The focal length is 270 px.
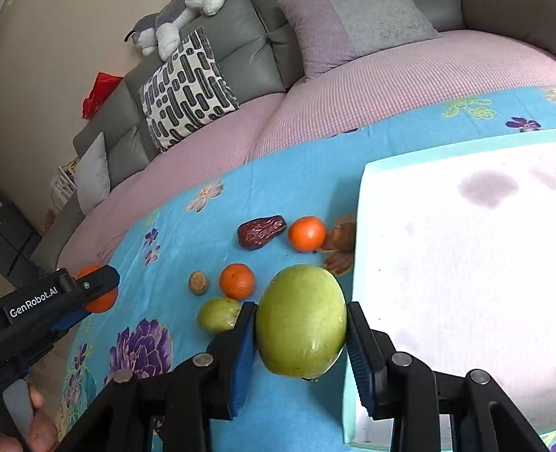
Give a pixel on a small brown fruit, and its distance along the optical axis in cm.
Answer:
(199, 282), 29.5 cm

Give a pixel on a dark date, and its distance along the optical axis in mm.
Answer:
(260,230), 287 mm

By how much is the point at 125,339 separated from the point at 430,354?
0.363 m

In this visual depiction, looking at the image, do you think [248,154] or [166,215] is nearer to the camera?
[166,215]

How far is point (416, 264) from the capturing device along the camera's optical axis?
181 millimetres

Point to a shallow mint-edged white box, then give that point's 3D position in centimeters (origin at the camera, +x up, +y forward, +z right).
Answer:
(493, 263), at (-2.5, 14.3, 15.1)

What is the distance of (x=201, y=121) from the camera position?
34.33 inches

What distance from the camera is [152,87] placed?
0.899 meters

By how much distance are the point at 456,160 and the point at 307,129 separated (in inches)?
11.95

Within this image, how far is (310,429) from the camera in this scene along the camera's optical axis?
139mm

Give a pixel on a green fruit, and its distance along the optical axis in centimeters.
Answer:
(300, 319), 9.4 centimeters

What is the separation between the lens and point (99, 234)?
0.904 meters

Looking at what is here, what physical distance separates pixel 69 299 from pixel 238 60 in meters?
1.030

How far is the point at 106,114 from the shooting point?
4.130 feet

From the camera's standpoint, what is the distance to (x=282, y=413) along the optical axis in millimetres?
157

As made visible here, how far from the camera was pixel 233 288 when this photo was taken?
248 millimetres

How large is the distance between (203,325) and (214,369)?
16.9cm

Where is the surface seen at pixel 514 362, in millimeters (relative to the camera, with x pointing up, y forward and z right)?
(-79, 97, 138)

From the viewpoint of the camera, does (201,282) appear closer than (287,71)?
Yes

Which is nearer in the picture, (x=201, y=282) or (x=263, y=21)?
(x=201, y=282)

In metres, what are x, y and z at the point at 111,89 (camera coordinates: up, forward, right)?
(0.818, 1.238, -1.004)
